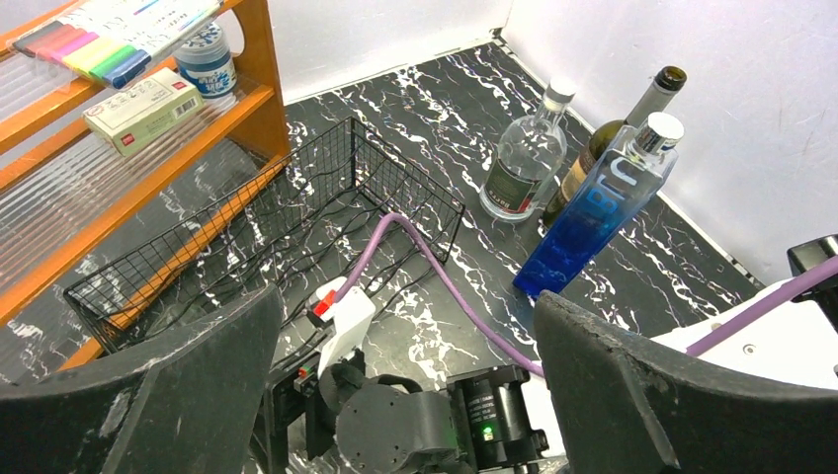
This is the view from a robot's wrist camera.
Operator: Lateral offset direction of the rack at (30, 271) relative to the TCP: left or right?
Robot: It's left for the rack at (30, 271).
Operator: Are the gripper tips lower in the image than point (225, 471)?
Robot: No.
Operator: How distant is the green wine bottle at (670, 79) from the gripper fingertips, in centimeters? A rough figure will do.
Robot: 44 cm.
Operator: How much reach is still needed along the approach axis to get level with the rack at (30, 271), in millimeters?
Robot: 157 mm from the fingertips.
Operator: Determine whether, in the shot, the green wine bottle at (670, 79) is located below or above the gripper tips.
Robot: The green wine bottle at (670, 79) appears above the gripper tips in the shot.
